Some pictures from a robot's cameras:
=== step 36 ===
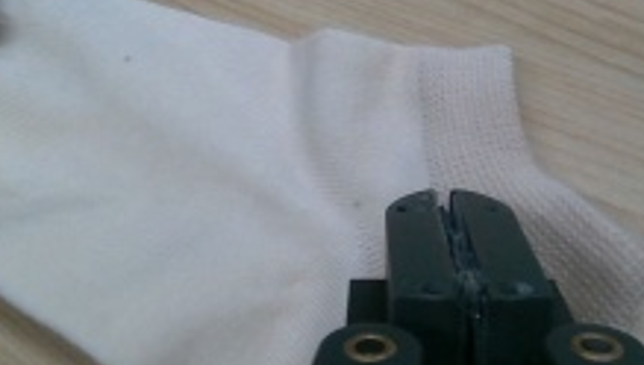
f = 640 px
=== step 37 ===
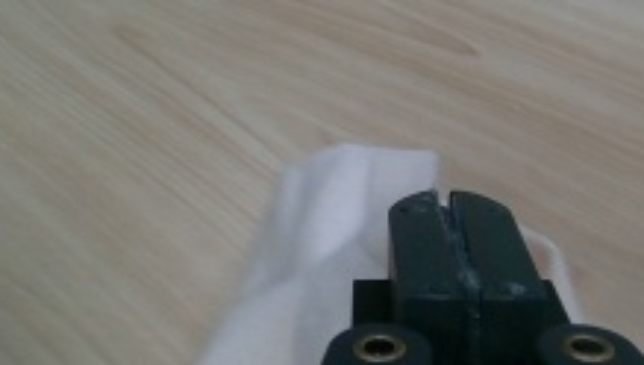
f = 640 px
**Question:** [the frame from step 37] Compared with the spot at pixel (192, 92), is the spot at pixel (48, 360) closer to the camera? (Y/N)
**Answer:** Y

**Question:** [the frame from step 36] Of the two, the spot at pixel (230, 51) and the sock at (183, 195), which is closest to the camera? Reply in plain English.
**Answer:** Between the spot at pixel (230, 51) and the sock at (183, 195), the one that comes first in depth is the sock at (183, 195).

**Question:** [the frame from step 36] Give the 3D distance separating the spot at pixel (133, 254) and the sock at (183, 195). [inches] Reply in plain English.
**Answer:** A straight line from the spot at pixel (133, 254) to the sock at (183, 195) would be 0.5 inches long.

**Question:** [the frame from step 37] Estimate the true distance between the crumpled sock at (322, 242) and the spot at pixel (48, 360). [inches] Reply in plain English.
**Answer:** Taking depth into account, the crumpled sock at (322, 242) and the spot at pixel (48, 360) are 3.6 inches apart.

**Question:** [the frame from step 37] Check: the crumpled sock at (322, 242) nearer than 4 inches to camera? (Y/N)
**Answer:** N

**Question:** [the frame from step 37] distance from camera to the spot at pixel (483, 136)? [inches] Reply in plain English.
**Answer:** The spot at pixel (483, 136) lies at roughly 8.1 inches from the camera.

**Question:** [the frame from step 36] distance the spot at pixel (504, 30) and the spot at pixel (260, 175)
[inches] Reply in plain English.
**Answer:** A string stretched from the spot at pixel (504, 30) to the spot at pixel (260, 175) would measure 2.5 inches.

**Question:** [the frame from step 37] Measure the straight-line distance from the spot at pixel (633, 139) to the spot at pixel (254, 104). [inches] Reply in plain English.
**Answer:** The vector from the spot at pixel (633, 139) to the spot at pixel (254, 104) has a length of 5.1 inches.

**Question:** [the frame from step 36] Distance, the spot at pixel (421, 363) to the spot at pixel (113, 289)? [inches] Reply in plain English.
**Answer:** The spot at pixel (113, 289) lies at a distance from the spot at pixel (421, 363) of about 2.4 inches.

